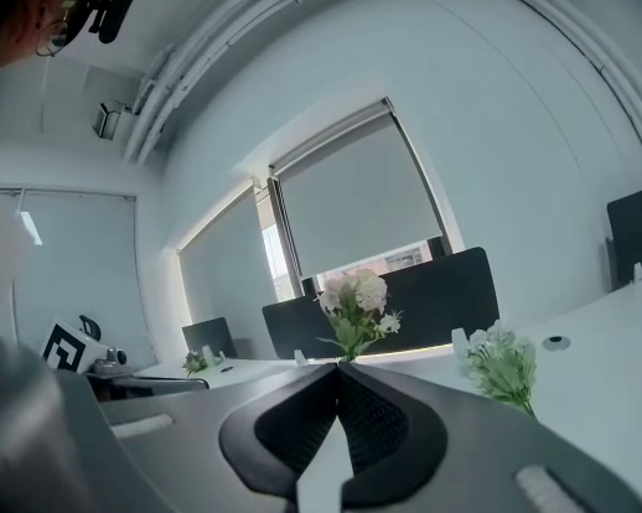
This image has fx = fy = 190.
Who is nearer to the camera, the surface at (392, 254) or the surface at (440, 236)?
The surface at (440, 236)
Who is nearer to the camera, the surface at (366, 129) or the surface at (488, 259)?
The surface at (488, 259)
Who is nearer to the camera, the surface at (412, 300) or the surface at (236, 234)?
The surface at (412, 300)
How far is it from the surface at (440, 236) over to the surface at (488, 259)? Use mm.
About 244 mm
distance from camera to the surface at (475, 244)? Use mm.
About 430 mm
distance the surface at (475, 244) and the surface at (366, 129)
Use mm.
About 708 mm
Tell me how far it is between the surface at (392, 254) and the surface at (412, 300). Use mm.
About 329 mm
